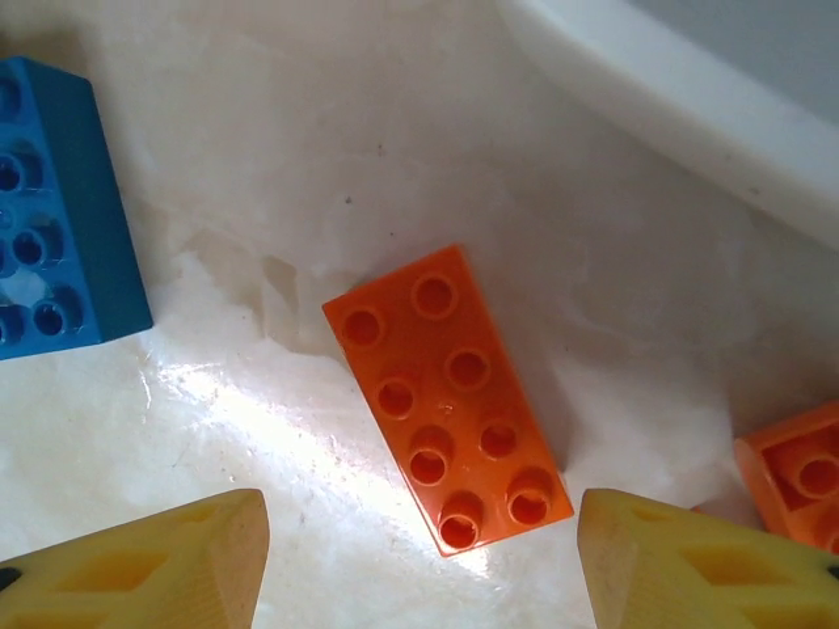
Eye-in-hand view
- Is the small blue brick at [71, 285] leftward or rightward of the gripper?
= left
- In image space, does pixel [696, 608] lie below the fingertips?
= yes
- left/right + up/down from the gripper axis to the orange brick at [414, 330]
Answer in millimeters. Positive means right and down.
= [-2, -24]
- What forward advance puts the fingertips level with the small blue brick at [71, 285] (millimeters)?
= 39
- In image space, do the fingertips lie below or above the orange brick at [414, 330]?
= below
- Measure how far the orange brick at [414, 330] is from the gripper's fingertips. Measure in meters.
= 0.035
